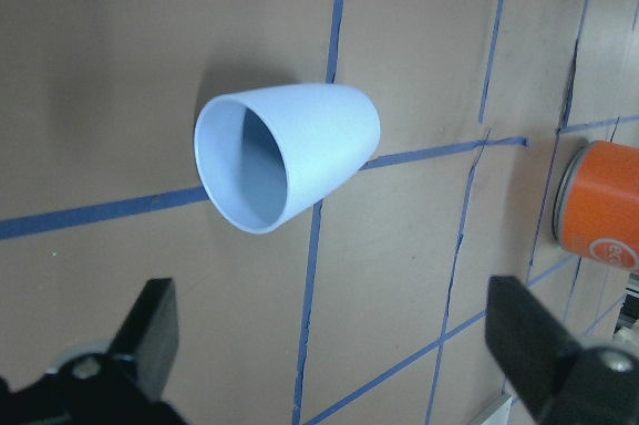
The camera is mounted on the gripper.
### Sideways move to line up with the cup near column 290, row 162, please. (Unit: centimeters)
Looks like 1.5 cm left.

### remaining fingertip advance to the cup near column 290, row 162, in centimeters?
That'd be 10.6 cm.

